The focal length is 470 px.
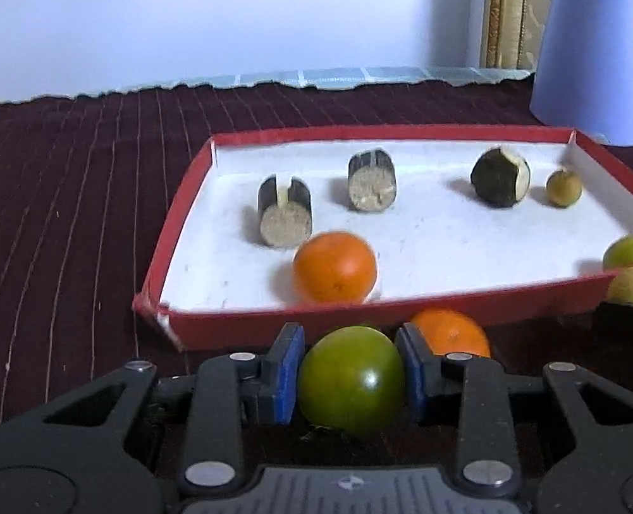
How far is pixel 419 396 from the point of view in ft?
0.335

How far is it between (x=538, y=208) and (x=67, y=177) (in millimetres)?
394

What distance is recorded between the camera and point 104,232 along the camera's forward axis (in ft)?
1.010

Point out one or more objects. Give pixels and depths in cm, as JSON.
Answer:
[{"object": "green fruit", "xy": [351, 391], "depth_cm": 12.0}, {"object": "dark striped cloth", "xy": [26, 205], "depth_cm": 34.2}]

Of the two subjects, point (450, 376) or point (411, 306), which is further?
point (411, 306)

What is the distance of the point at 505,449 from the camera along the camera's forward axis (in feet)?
0.216

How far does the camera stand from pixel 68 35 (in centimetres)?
81.2

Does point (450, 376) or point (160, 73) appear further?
point (160, 73)

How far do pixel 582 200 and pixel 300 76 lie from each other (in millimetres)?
432

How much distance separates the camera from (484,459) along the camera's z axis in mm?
64

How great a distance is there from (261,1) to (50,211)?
64.3 centimetres

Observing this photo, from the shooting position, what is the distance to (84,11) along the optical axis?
78.6cm

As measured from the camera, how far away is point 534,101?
491mm

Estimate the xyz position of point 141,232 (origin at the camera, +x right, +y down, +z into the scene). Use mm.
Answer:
(-120, -15, 309)

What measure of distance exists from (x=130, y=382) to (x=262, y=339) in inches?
4.90

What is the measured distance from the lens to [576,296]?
8.35 inches

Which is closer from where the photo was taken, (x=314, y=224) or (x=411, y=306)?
(x=411, y=306)

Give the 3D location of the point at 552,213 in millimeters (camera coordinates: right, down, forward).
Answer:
(170, -30, 311)
